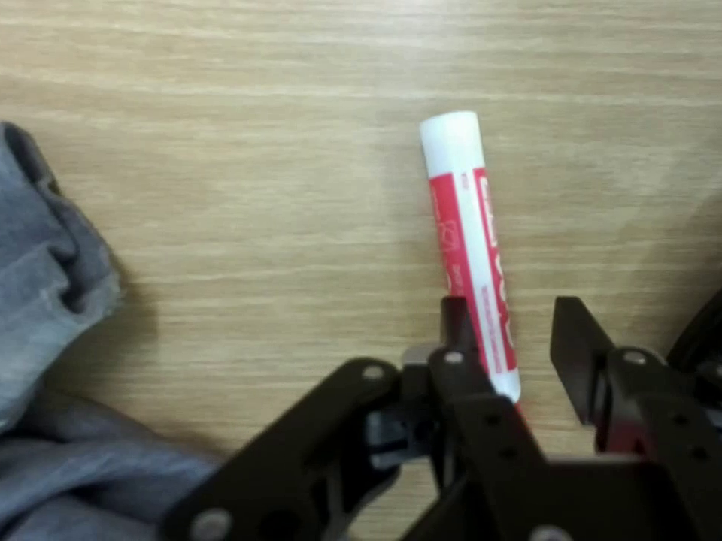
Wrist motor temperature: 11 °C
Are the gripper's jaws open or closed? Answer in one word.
Open
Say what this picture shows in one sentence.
A black gripper is reaching over a red-and-white marker-like stick on a light wood-grain surface, with grey fabric off to the left.
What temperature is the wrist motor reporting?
The wrist motor is reporting 11 °C.
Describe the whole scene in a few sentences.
A white stick with a red printed label, which looks like a marker, lies on a pale wood-grain surface. Black gripper jaws come in from the bottom of the view, and part of a dark object shows at the right edge. Crumpled grey fabric fills the lower left side.
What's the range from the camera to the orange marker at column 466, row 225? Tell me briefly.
Its depth is about 16.8 cm.
